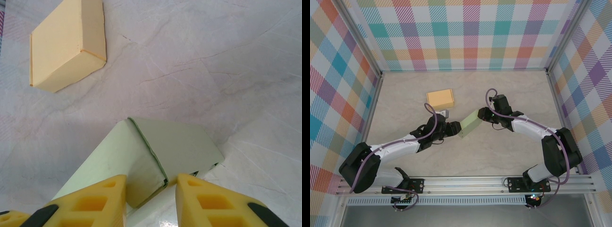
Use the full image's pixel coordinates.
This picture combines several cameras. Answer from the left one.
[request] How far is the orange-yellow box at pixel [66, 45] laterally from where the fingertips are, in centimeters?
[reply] 11.8 left
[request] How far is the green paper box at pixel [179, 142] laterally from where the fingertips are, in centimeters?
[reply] 1.8 right
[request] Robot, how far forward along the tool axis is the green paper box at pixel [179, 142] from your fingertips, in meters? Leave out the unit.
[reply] 0.029
